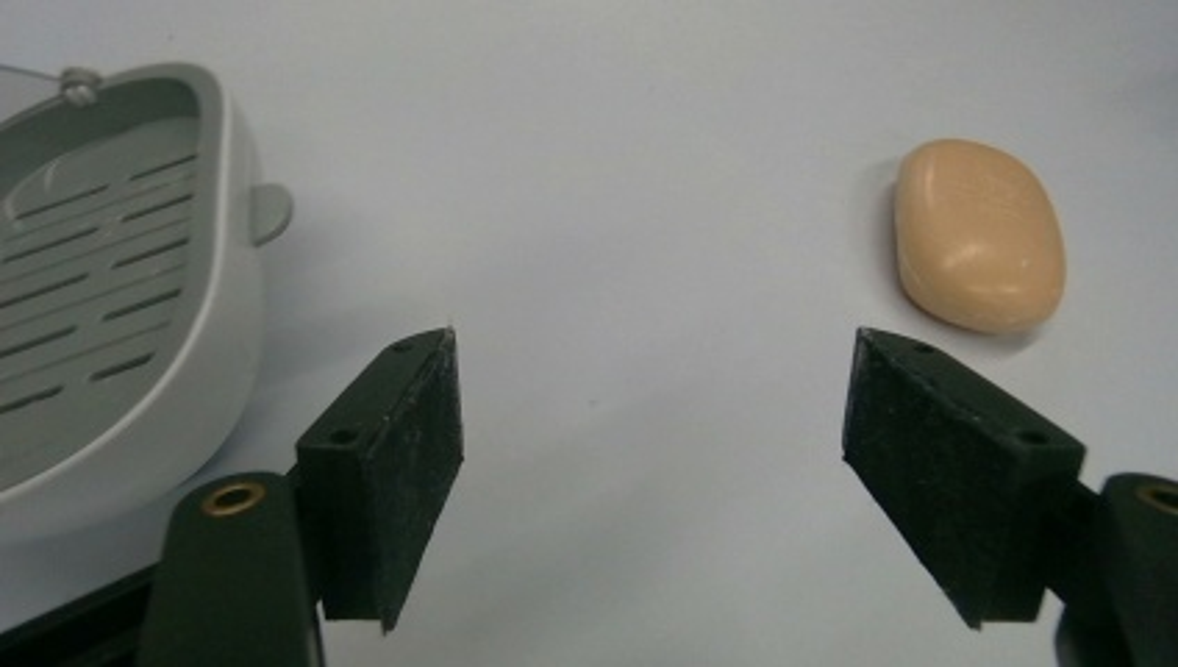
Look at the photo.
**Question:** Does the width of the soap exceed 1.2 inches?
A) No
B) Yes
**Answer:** B

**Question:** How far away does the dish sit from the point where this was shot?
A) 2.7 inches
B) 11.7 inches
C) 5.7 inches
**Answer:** C

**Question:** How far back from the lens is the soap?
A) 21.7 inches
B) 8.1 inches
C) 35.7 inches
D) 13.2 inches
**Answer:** B

